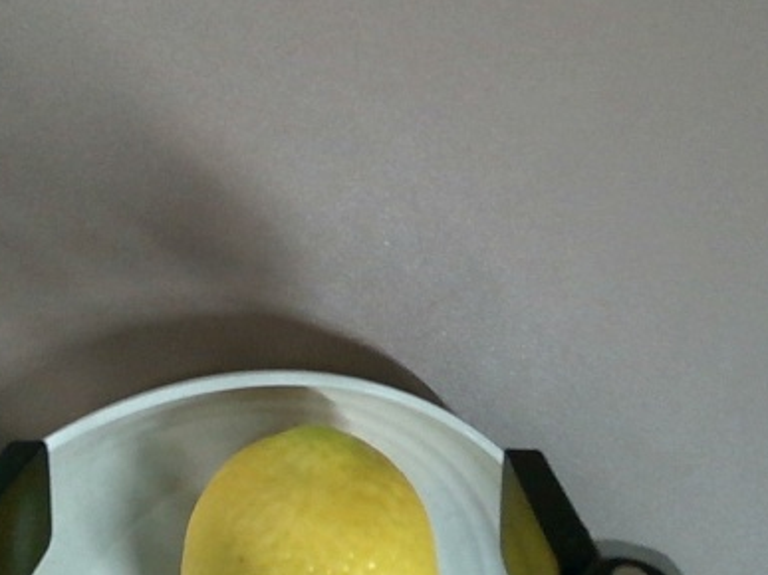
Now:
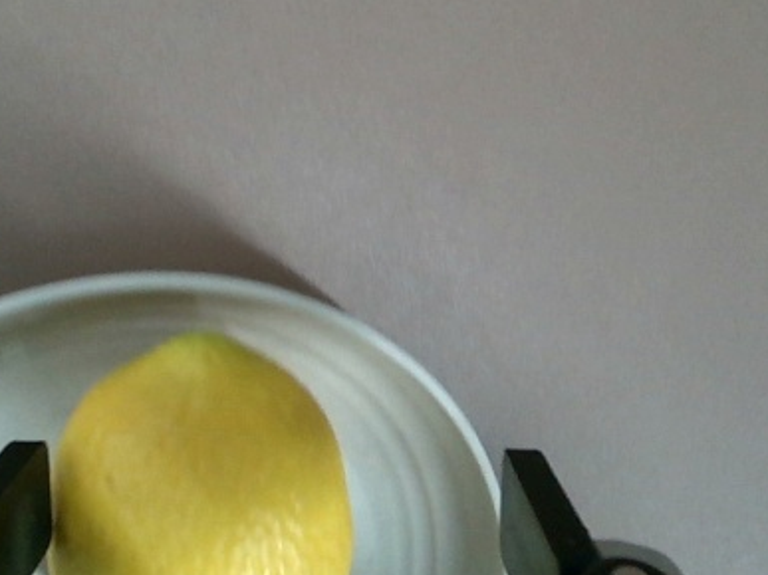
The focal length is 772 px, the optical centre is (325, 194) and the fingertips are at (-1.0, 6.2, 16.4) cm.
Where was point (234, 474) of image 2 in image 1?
[347, 561]
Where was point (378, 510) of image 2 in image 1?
out of view
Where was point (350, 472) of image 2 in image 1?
[440, 555]
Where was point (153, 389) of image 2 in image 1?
[277, 480]
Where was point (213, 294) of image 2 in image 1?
[323, 389]
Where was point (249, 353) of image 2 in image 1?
[358, 446]
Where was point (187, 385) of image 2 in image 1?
[307, 479]
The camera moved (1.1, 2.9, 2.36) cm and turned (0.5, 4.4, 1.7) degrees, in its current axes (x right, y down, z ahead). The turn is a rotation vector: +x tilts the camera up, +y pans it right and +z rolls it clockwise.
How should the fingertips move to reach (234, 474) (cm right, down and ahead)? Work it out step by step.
Same point in image 1: (347, 561)
Lens distortion: small
Without the rotation = (347, 561) rotated by (-0.5, -4.4, -1.7) degrees = (299, 569)
Parallax in y = 569 − 474 = 95 px
Pixels from centre = 569 − 194 = 375 px
Depth = (focal length × move down − pixels from centre × move ahead) / parallax = (772 × 2.9 − 375 × 2.36) / 95 = (2238.8 − 885) / 95 = 1353.8 / 95 = 14.3 cm
Right of the camera = (x − centre x) × depth / focal length = (234 − 325) × 14.3 / 772 = -1.7 cm
Down from the camera = (y − centre y) × depth / focal length = (474 − 194) × 14.3 / 772 = 5.2 cm
Offset = (right, down, depth) − fingertips = (-1.7, 5.2, 14.3) − (-1.0, 6.2, 16.4) = (-0.7, -1.0, -2.1) cm
Is that point where the fingertips would close? maybe
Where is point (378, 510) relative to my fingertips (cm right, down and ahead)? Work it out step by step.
Same point in image 1: out of view, so can't triangulate
Depth ≈ 20.5 cm
Right of the camera = (x − centre x) × depth / focal length = (378 − 325) × 20.5 / 772 = 1.4 cm
Down from the camera = (y − centre y) × depth / focal length = (510 − 194) × 20.5 / 772 = 8.4 cm
Offset = (right, down, depth) − fingertips = (1.4, 8.4, 20.5) − (-1.0, 6.2, 16.4) = (2.4, 2.2, 4.1) cm
Is that point where the fingertips would close? no
